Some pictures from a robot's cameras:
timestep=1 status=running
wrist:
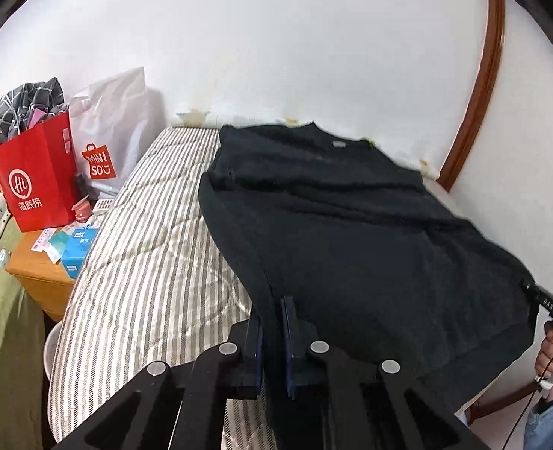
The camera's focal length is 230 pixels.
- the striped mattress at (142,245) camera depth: 22.5 centimeters.
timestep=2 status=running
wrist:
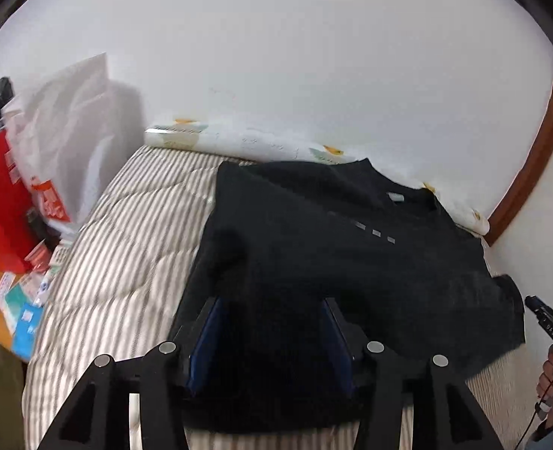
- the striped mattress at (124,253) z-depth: 18.4 centimeters.
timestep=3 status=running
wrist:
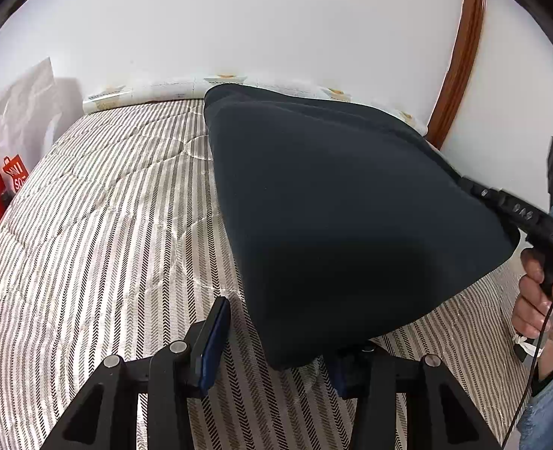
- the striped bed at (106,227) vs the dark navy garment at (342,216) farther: The striped bed.
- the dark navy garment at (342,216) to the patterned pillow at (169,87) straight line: 43.2 centimeters.
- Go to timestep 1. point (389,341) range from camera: 17.0 centimeters.
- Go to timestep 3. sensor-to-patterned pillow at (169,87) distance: 35.5 centimeters.
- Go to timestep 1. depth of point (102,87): 32.1 centimeters.
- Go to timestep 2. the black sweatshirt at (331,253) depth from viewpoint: 21.6 centimeters.
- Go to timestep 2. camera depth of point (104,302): 14.4 centimeters.
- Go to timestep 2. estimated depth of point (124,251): 18.5 centimeters.
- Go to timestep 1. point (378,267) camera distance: 23.9 centimeters.
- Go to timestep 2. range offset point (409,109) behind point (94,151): 7.7 centimeters.
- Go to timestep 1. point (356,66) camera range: 50.1 centimeters.
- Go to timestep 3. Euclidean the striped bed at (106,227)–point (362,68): 61.7 centimeters.
